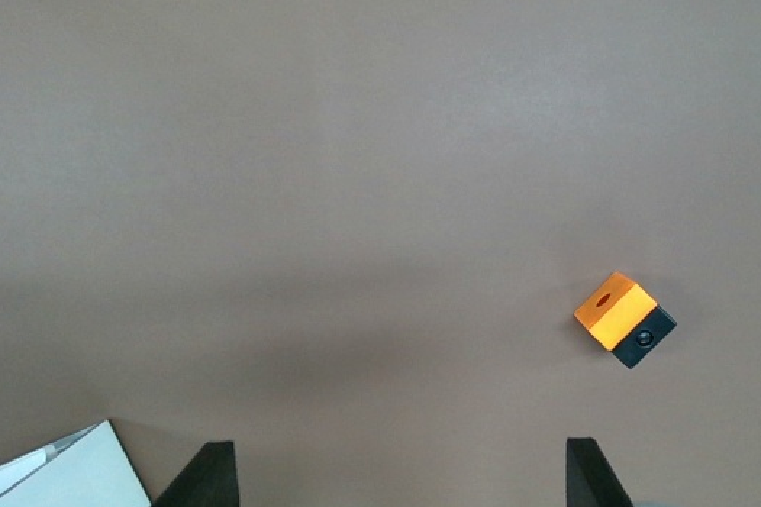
Input: The orange block: how wide?
Output: Approximately 2.7 in.
